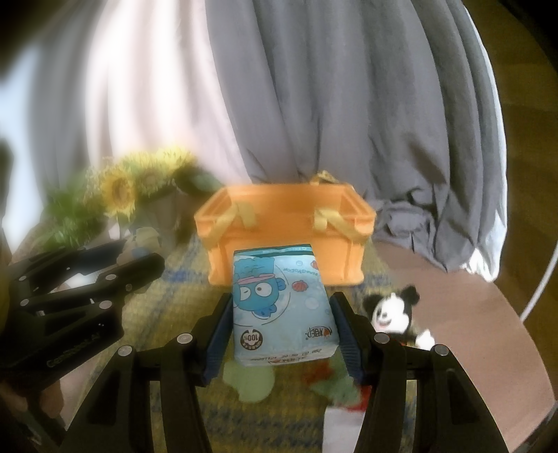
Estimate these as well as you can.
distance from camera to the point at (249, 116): 42 centimetres
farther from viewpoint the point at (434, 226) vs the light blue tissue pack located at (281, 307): the point at (434, 226)
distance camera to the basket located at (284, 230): 32 centimetres
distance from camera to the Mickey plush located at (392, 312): 25 centimetres
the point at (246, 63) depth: 35 centimetres
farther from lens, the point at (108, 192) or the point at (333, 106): the point at (333, 106)
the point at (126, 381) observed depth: 5 centimetres
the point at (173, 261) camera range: 45 centimetres
